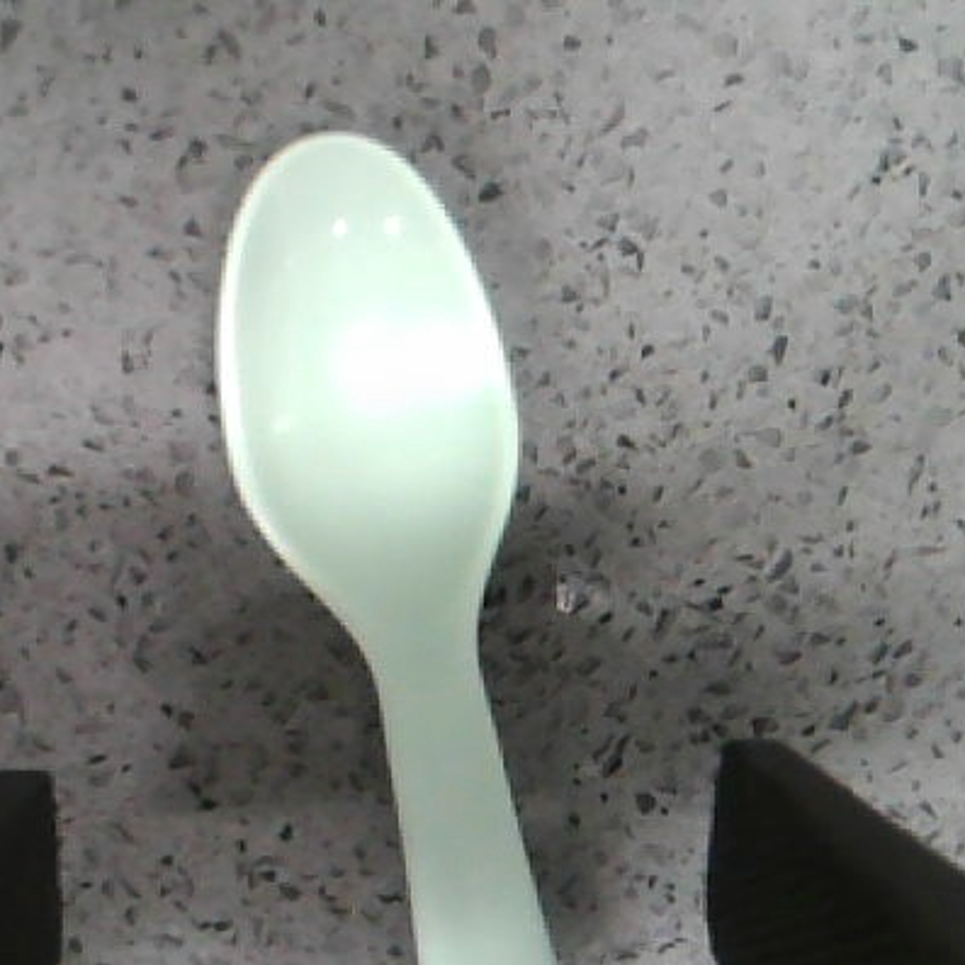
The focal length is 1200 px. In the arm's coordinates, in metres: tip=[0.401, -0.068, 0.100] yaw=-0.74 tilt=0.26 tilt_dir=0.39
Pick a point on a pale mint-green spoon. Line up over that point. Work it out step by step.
Pale mint-green spoon: pixel (368, 460)
Spot straight below the gripper: (347, 746)
Offset right in the image ≈ 0.002 m
Offset up in the image ≈ 0.035 m
Image right, in the arm's axes = (cos(yaw), sin(yaw)) = (cos(-0.74), sin(-0.74)) = (0.738, -0.674)
Image up, in the arm's axes = (-sin(yaw), cos(yaw)) = (0.674, 0.738)
Move = offset right × image right + offset up × image up = 0.002 × (0.738, -0.674) + 0.035 × (0.674, 0.738) = (0.025, 0.024) m
New position = tip + move = (0.401, -0.068) + (0.025, 0.024) = (0.426, -0.044) m
Length of the move = √(0.025² + 0.024²) = 0.035 m
Lined up before the move (within 0.02 m)? 0.035 ≥ 0.02, so no
